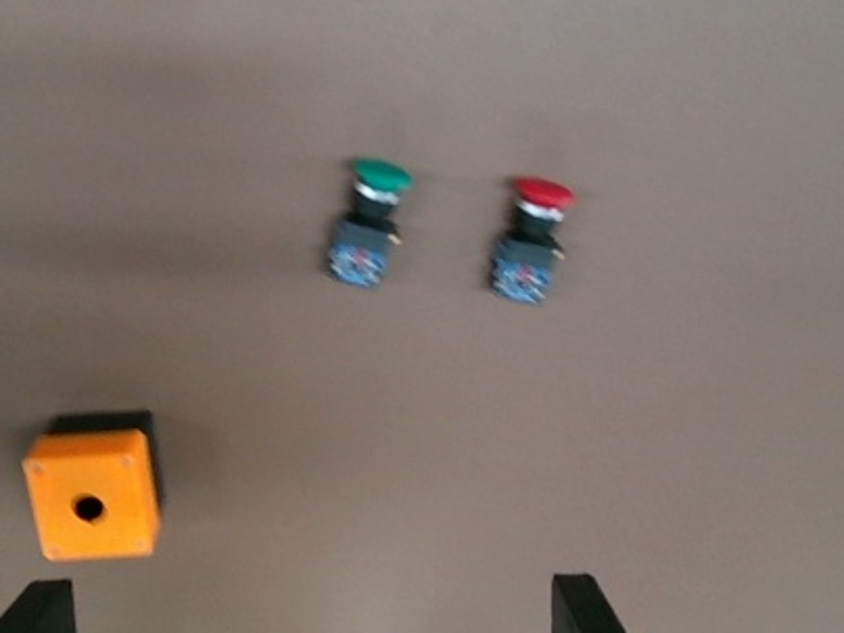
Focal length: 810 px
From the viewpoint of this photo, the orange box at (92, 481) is 53.3 cm away.
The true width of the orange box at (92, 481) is 8.6 cm.
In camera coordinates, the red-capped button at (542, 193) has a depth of 52.3 cm.
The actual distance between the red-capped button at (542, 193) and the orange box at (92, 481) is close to 35.0 cm.
